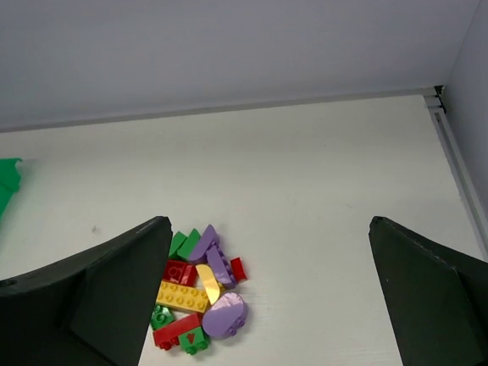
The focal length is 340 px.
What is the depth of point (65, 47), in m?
0.621
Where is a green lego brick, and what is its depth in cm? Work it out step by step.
Position in the image: (195, 341)
Edge pixels: (181, 347), (206, 335)
Size in pixels = √((206 - 181)² + (347 - 335)²) = 28 px
True size ≈ 3.4 cm
Distance = focal length · true size / size in pixels = 340 · 3.4 / 28 = 41.3 cm
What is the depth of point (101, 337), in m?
0.091
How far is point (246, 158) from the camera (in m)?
0.628
